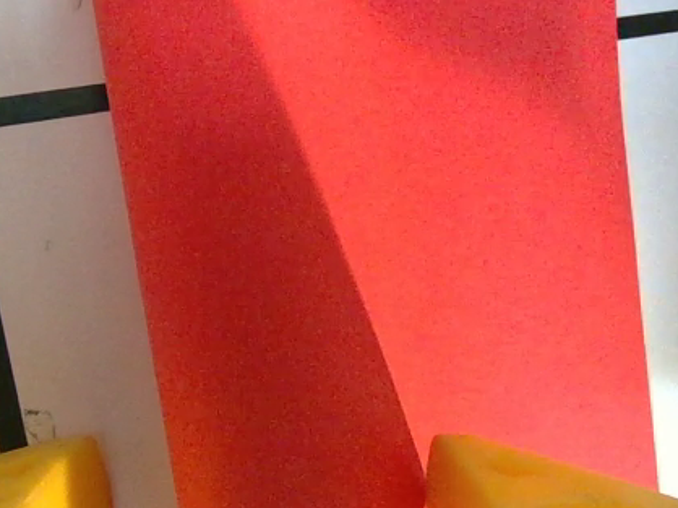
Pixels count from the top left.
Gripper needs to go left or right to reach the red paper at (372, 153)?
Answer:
right
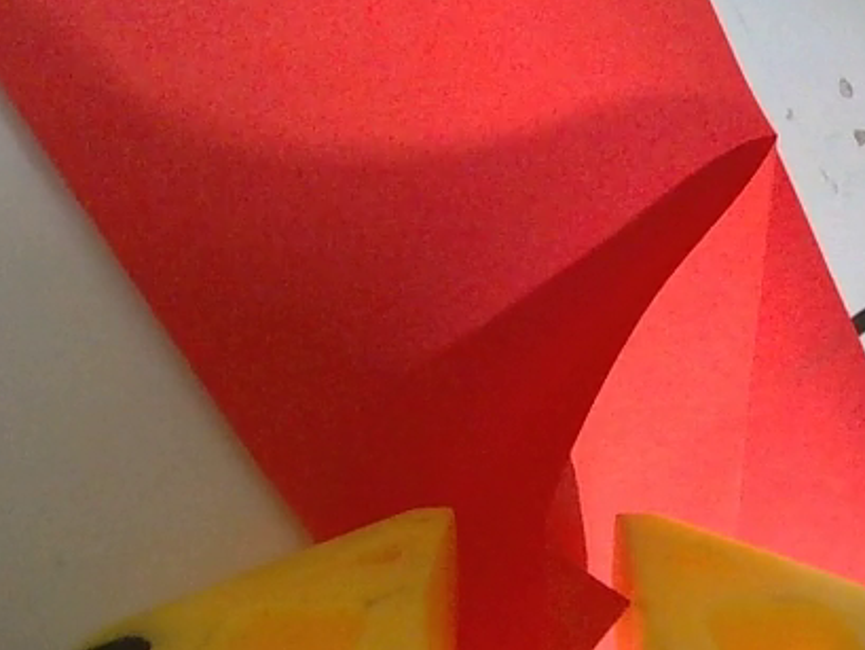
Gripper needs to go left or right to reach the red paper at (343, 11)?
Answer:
left
